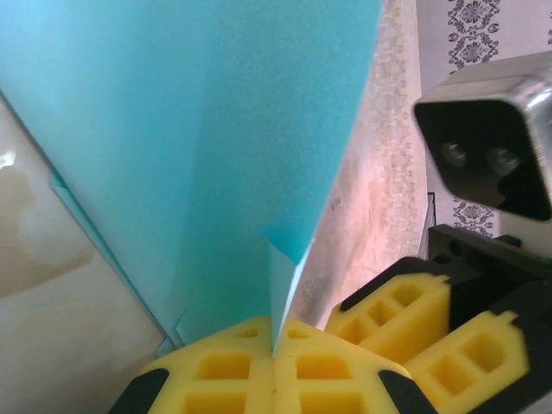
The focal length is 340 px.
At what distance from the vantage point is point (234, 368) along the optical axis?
7.2 cm

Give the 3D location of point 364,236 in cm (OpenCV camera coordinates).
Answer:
(6.5, 1.9, 23.5)

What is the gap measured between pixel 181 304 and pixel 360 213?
166 millimetres

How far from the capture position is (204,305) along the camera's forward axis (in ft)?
0.30

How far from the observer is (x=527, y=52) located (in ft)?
1.73

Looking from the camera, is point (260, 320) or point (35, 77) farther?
point (260, 320)

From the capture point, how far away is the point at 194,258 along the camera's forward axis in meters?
0.09

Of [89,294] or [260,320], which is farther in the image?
[260,320]

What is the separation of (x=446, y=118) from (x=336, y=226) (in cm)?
9.6

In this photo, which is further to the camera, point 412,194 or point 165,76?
point 412,194

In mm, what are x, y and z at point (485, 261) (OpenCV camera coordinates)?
(69, 17, 108)

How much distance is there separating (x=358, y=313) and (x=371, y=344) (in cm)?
1.4

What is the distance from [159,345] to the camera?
0.08 metres

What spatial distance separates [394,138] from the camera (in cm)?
33.2

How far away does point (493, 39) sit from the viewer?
535 millimetres

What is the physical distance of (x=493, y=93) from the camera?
8.2 cm

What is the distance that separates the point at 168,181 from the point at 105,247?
0.067 feet

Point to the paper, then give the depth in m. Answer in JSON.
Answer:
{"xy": [198, 155], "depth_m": 0.087}
